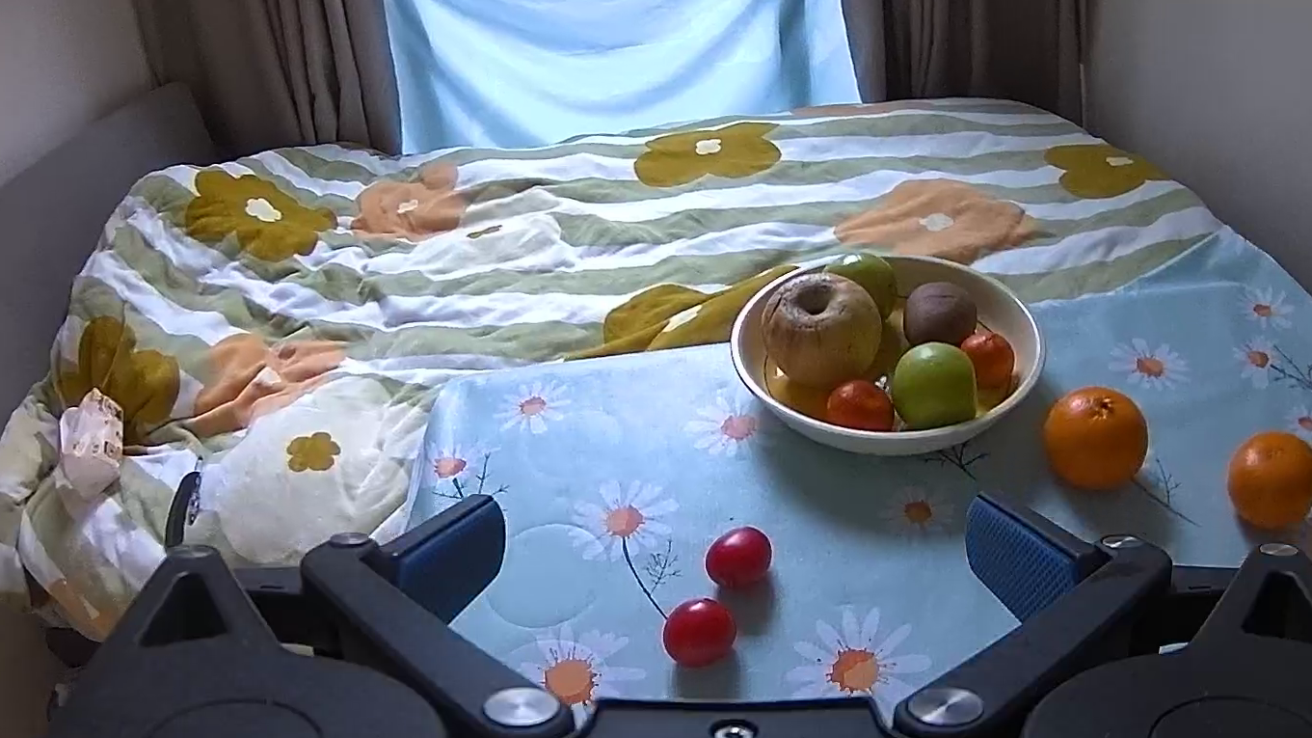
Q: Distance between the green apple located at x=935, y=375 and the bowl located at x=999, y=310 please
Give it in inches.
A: Looks like 4.8 inches.
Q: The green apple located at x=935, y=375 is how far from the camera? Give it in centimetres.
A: The camera is 38.6 centimetres from the green apple located at x=935, y=375.
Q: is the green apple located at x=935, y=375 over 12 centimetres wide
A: no
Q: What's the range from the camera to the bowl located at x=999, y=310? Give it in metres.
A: It's 0.476 metres away.
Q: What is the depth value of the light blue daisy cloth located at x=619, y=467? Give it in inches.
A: I'd estimate 16.8 inches.
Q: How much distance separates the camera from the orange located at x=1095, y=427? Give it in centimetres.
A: Roughly 34.6 centimetres.
